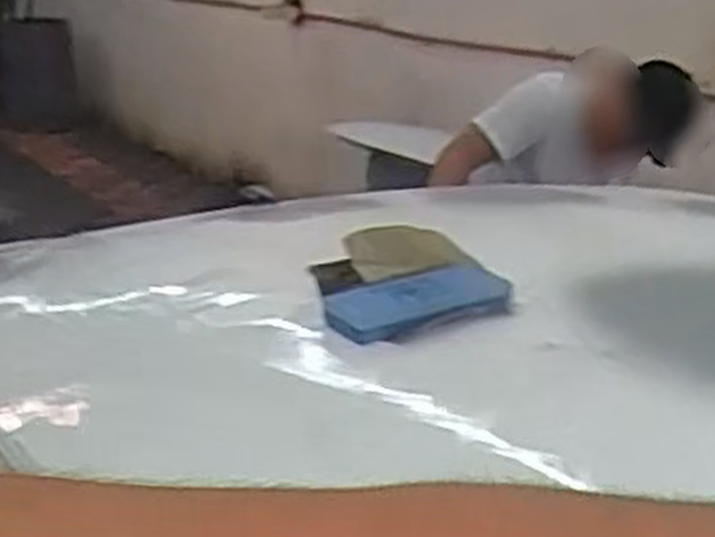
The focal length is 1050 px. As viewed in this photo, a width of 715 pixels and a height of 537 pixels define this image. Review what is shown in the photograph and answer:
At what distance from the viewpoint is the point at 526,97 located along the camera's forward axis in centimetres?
231.3

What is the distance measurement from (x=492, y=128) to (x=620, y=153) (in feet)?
1.863

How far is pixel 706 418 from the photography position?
767mm

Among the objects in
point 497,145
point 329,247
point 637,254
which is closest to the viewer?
point 329,247

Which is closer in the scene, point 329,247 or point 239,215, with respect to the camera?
point 329,247

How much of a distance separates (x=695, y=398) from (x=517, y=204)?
47.0cm

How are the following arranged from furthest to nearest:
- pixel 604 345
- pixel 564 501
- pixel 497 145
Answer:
pixel 497 145 → pixel 604 345 → pixel 564 501

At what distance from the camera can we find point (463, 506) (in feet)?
1.147

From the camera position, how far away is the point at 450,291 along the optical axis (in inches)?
31.71

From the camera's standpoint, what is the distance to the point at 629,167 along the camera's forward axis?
270.4cm

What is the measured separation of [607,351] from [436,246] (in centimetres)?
22.2

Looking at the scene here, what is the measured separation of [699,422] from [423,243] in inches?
11.36

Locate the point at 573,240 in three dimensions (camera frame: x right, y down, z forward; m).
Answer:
(0.235, -0.030, 1.136)

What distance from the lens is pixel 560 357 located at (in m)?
0.757

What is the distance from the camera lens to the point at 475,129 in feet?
7.156

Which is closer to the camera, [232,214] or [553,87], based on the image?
[232,214]

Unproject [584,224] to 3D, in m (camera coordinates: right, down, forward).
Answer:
(0.251, -0.048, 1.155)

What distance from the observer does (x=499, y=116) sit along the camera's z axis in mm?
2239

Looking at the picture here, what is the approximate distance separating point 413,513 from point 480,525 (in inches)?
0.93

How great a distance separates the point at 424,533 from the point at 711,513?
14.9 centimetres

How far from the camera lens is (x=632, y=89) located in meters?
2.422

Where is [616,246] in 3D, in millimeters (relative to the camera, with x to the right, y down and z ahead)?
(276, -24, 1112)

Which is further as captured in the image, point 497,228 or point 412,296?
point 497,228
